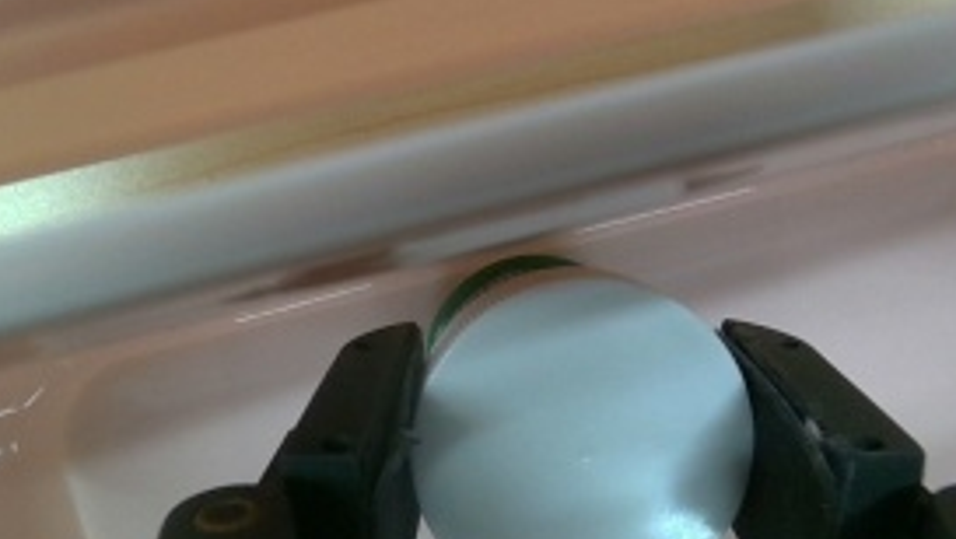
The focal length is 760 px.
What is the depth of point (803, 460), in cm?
7.8
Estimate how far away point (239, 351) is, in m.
0.148
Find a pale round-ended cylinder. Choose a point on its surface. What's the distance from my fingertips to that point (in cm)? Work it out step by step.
Where the fingertips would meet: pixel (562, 386), depth ≈ 11.4 cm
Pale round-ended cylinder: pixel (579, 442), depth ≈ 8.8 cm
Forward = object depth - fingertip depth = 8.8 - 11.4 = -2.6 cm
Right of the fingertips ≈ 0.0 cm
Down from the fingertips ≈ 0.5 cm
Total distance = √(forward² + right² + down²) = √((-2.6)² + 0.0² + 0.5²) = 2.6 cm
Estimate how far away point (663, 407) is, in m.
0.088
